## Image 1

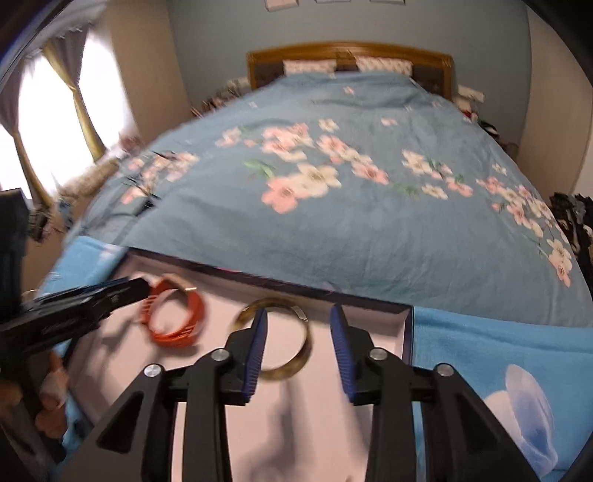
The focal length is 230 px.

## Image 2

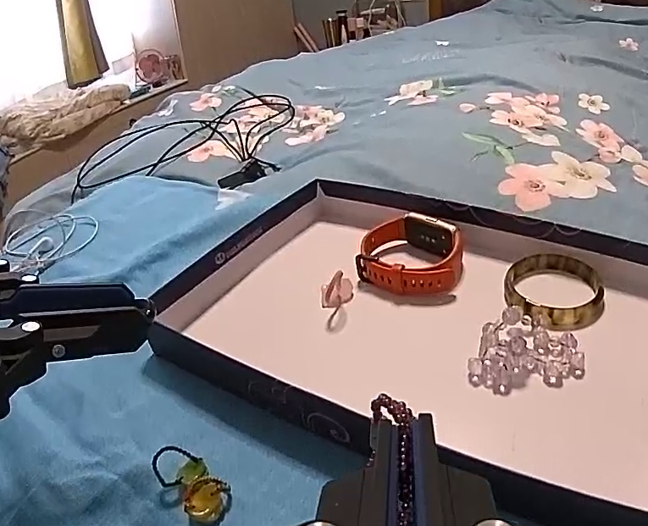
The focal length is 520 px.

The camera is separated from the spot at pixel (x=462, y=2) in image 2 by 210.0cm.
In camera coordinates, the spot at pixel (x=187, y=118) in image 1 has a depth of 215.0cm.
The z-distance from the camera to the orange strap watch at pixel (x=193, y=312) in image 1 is 16.6cm.
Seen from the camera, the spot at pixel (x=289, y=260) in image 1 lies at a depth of 32.0cm.
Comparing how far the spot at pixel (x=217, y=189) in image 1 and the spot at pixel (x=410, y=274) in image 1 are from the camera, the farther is the spot at pixel (x=217, y=189) in image 1.
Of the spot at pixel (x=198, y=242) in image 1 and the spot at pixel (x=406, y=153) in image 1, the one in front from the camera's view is the spot at pixel (x=198, y=242) in image 1.
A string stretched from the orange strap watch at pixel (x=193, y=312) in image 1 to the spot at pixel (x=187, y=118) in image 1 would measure 290.7cm.
